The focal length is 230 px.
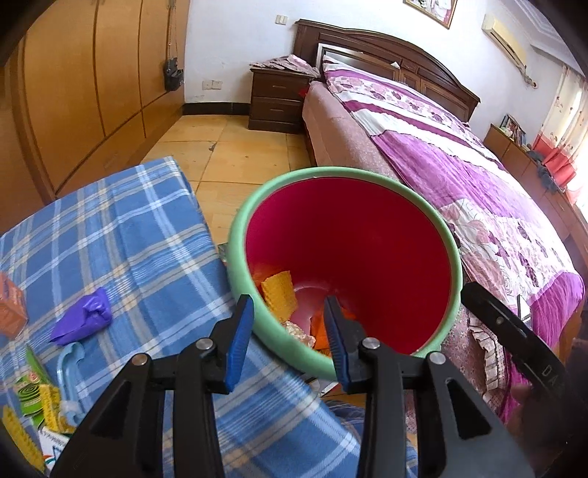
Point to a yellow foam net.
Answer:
(279, 293)

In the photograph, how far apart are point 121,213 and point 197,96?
198.6cm

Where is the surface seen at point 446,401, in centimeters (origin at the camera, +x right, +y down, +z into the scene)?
(4.7, 4.7, 4.3)

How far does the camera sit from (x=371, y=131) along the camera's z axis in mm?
751

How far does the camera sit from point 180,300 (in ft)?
0.54

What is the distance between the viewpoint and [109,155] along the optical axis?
2.516 ft

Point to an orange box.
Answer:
(9, 305)

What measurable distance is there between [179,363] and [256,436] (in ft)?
0.34

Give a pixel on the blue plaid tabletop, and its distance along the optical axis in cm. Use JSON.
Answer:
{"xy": [147, 235], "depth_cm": 20.0}

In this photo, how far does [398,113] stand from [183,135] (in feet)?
4.89

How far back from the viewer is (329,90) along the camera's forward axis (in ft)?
3.98

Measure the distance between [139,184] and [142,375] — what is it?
275mm

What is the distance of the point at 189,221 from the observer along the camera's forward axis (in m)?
0.22

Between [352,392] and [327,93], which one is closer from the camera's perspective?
[352,392]

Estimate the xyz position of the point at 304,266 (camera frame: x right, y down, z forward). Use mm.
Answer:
(24, 40, 401)

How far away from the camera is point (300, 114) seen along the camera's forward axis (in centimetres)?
153.1

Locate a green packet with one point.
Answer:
(29, 390)

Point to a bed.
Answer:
[459, 176]

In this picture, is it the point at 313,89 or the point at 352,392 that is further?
the point at 313,89

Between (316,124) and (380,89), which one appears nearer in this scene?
(316,124)

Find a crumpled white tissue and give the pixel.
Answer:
[297, 331]

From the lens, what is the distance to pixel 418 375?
6.1cm

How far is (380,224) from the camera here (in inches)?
11.81
